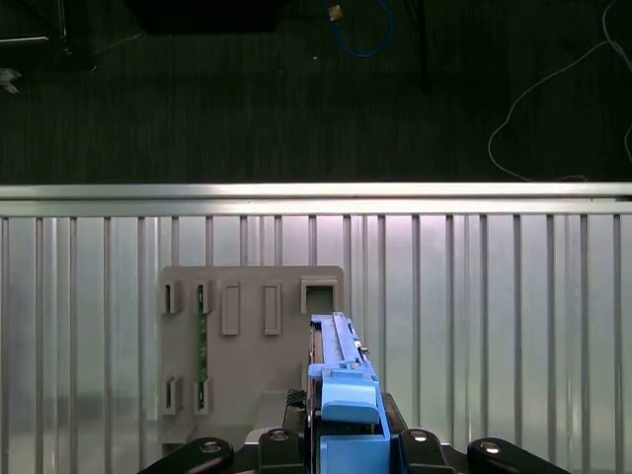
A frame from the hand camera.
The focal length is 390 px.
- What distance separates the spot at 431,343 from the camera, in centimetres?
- approx. 45.3 cm
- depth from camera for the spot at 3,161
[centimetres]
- approx. 125.8 cm
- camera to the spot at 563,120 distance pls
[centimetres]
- approx. 128.3 cm
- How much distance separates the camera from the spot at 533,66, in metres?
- approx. 1.280 m
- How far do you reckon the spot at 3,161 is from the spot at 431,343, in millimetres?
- approx. 1456 mm
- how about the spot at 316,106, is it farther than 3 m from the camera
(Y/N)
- N
